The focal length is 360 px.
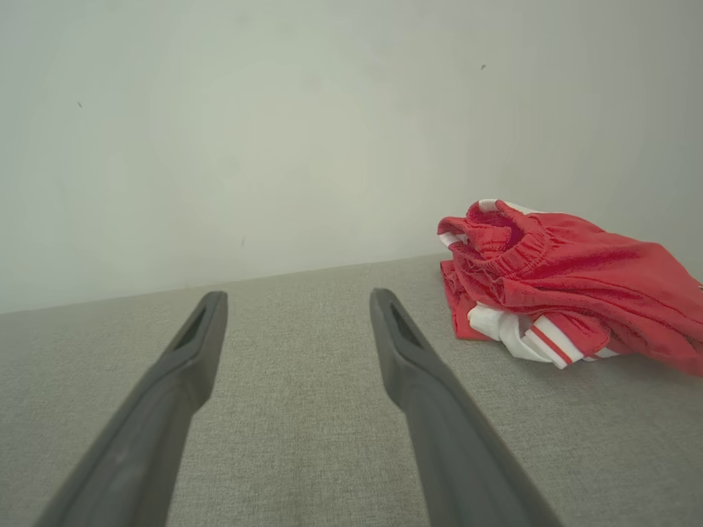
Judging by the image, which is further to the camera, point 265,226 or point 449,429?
point 265,226

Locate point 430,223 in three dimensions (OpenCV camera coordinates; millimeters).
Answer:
(130, -67, 636)

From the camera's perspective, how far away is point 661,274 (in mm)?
266

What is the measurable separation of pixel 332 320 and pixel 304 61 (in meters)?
0.40

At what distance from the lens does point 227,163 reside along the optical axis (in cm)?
57.4

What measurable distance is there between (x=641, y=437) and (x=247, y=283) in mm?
373

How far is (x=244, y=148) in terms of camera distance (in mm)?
569

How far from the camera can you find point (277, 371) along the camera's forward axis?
27.6 centimetres

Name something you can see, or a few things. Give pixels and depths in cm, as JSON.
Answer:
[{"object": "garment", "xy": [573, 293], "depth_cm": 25.8}]

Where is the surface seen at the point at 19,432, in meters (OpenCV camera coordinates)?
(-0.238, 0.121, 0.221)

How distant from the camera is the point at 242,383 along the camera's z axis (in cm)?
26.4

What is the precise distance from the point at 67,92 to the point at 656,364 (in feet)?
2.51

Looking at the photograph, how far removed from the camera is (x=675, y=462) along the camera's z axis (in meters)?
0.20

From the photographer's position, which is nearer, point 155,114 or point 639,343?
point 639,343

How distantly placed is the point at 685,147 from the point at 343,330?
0.66 meters

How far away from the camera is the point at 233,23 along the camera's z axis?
51.1cm

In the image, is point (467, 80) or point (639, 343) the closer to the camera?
point (639, 343)

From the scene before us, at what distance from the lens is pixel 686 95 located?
1.950ft
